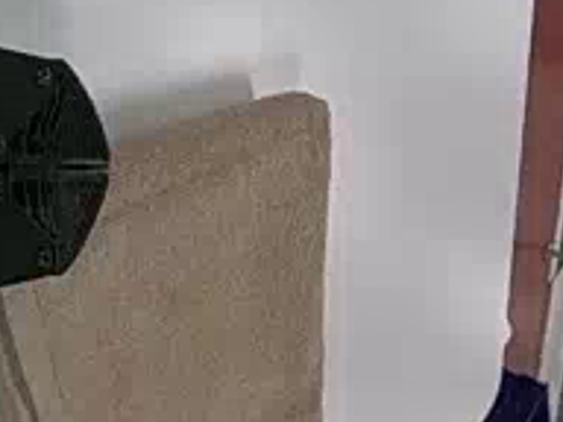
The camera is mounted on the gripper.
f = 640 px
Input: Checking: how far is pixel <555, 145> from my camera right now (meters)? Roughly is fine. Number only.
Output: 3.24
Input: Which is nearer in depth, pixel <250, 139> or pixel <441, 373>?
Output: pixel <250, 139>
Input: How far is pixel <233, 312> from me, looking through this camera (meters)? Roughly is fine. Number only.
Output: 0.34
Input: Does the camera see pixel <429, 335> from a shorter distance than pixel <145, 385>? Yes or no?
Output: No.
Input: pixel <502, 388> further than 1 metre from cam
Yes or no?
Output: Yes.
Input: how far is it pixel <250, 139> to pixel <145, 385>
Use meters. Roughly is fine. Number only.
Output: 0.13
